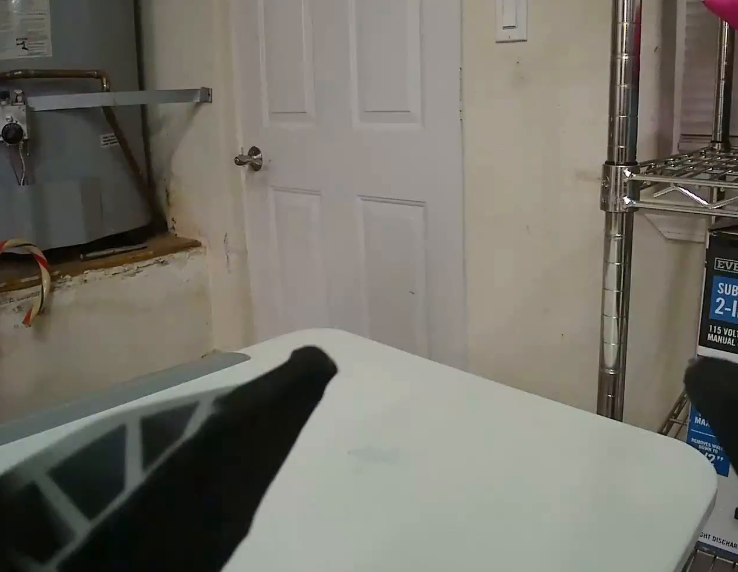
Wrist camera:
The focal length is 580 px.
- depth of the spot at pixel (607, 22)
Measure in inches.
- 34.5 inches
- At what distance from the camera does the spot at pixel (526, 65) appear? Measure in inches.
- 39.6 inches
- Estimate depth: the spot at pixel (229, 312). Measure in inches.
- 74.7 inches
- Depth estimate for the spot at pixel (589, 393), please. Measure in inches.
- 43.2 inches
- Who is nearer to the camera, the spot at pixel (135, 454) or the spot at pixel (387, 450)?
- the spot at pixel (135, 454)
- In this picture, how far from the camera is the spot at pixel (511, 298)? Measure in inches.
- 46.1 inches
